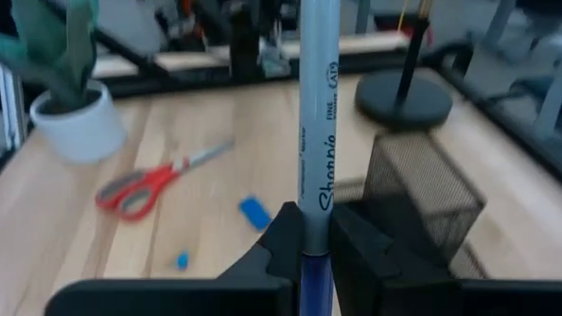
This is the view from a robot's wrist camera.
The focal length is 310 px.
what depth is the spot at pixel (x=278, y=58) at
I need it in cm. ~59.3 centimeters
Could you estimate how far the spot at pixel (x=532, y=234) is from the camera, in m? ~0.323 meters
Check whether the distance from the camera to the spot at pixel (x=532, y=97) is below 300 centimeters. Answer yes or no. yes
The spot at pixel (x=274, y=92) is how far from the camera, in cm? ~55.9 centimeters
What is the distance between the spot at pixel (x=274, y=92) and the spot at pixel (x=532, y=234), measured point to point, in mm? ~419 millimeters
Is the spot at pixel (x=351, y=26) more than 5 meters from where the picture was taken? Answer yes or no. no
